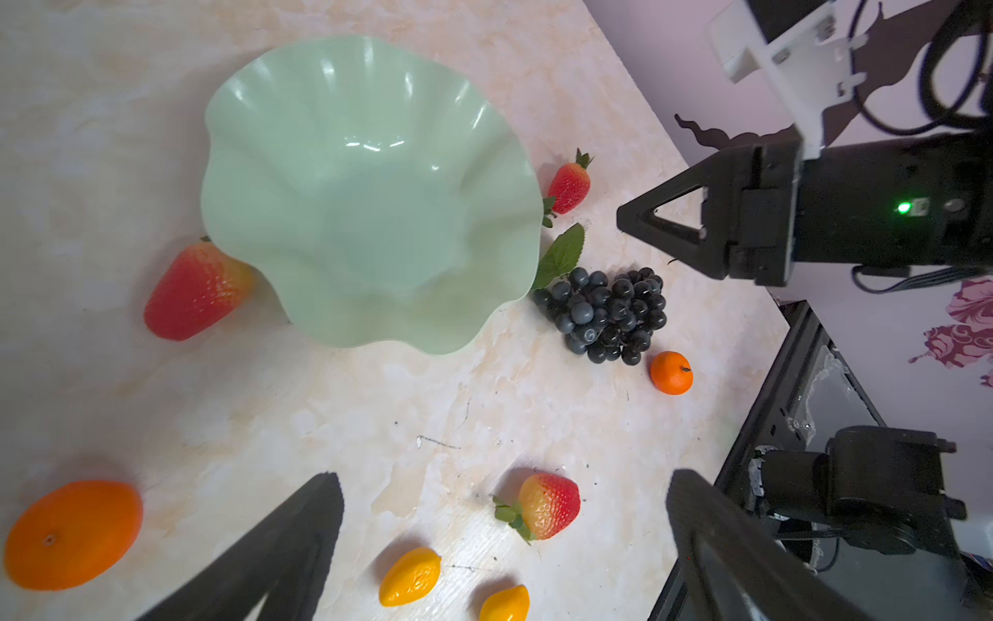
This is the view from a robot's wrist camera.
<question>If the red-yellow strawberry @ 205,285 is the target, is a leftward correction in the camera view the wrong move?</question>
<answer>No.</answer>
<question>With y measured upward from the image's bottom edge, is the y of the green leaf @ 560,260 less than the y of the orange @ 670,365?</question>
<answer>No.</answer>
<question>Suppose the image were accidentally flipped horizontally. Would the green leaf @ 560,260 then show up to the right or left of the red-yellow strawberry @ 205,285?</question>
<answer>Left.</answer>
